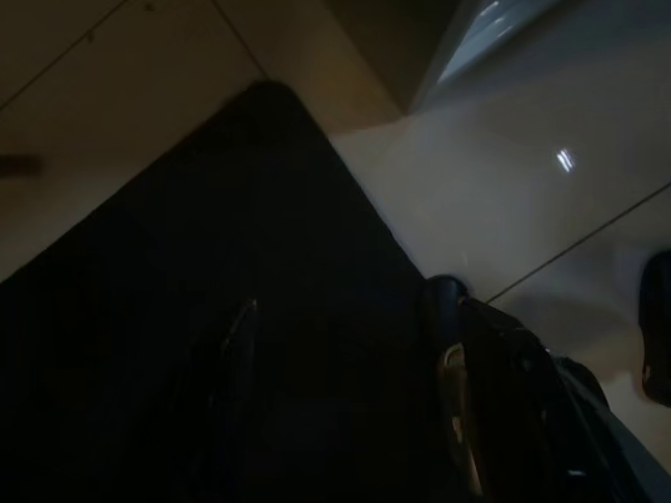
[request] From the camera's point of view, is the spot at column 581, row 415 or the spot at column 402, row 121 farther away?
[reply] the spot at column 402, row 121
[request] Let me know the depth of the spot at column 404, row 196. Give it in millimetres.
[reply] 625 mm
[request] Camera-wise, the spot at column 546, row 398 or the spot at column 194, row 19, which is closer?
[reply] the spot at column 546, row 398
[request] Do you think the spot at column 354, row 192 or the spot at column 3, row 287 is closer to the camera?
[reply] the spot at column 354, row 192
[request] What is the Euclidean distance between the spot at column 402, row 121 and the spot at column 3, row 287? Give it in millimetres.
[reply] 626 mm
